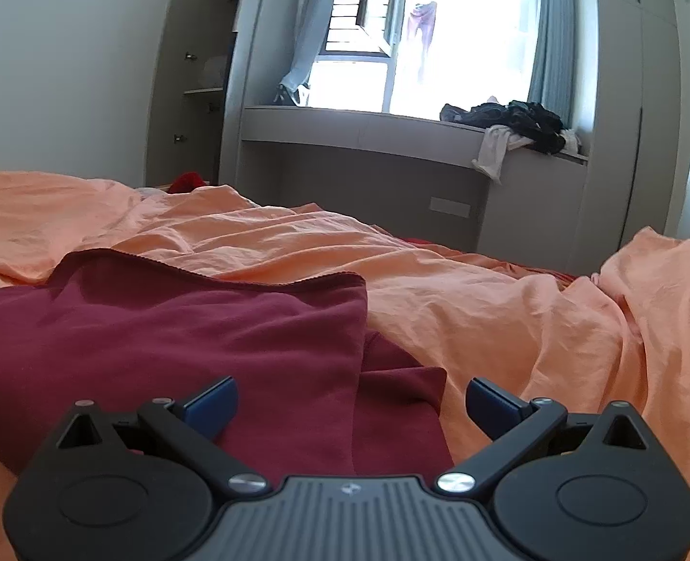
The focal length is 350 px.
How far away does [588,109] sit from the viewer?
134.2 cm

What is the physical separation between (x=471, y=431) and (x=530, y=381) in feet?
0.20

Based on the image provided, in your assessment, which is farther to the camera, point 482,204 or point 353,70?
point 353,70

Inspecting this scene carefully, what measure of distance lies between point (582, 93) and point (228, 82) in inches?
74.48

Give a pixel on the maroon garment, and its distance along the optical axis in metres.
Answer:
(166, 344), 0.188 metres

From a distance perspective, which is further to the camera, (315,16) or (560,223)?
(315,16)

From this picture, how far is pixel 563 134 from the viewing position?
4.713 feet

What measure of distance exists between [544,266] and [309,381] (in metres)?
1.71

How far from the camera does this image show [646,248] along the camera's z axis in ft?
1.80

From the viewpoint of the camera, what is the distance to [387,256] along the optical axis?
1.648 feet

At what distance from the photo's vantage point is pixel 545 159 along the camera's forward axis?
141.9 cm

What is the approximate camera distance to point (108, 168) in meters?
1.58

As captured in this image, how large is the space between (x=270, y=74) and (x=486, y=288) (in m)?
2.06

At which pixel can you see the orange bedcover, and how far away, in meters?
[444, 287], 0.376 meters

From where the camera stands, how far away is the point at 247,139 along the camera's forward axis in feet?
6.07

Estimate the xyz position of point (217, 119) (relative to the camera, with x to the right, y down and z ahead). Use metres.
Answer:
(-0.915, -1.153, 2.253)

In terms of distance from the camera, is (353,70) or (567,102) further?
(353,70)

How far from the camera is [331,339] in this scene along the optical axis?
22.4 centimetres

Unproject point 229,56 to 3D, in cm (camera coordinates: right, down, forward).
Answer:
(-59.9, -115.5, 151.0)
